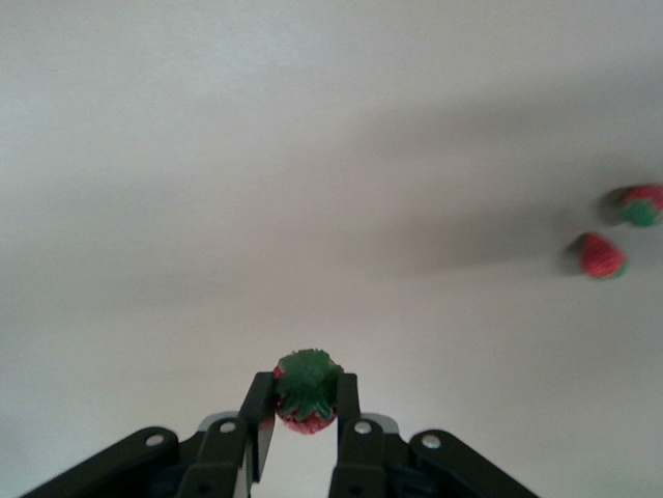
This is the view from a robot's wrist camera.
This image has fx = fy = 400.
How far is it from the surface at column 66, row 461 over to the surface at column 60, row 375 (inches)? roughly 6.6 inches
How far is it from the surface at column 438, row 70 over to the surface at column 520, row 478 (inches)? roughly 17.4 inches
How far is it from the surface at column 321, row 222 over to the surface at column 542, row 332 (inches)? roughly 9.0 inches
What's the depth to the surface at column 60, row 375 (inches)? roughly 19.3 inches
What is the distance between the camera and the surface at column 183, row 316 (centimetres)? roughly 42.5 centimetres
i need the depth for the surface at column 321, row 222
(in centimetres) roughly 35.9 centimetres
